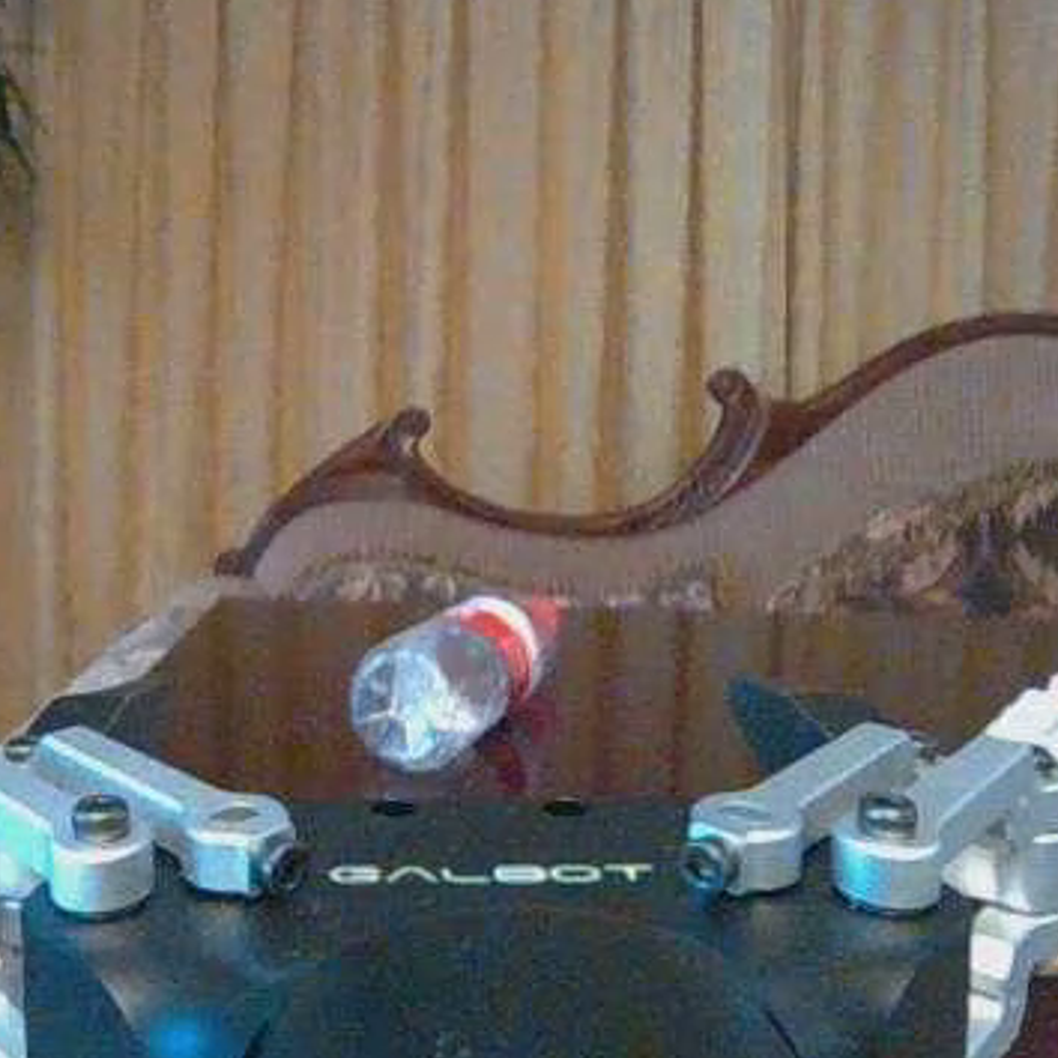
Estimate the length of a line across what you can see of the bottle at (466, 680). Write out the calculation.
Actual size ≈ 6.7 cm
Edge pixels: (412, 626), (503, 717)
Size in pixels = √((503 - 412)² + (717 - 626)²) = 129 px
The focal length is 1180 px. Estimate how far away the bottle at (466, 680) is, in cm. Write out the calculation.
Distance from the camera = focal length · actual size / size in pixels = 1180 · 6.7 / 129 = 61.3 cm
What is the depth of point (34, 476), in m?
2.664
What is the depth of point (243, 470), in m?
2.662
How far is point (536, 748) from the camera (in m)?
0.594
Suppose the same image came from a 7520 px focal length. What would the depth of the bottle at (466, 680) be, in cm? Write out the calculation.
Distance from the camera = focal length · actual size / size in pixels = 7520 · 6.7 / 129 = 390.6 cm
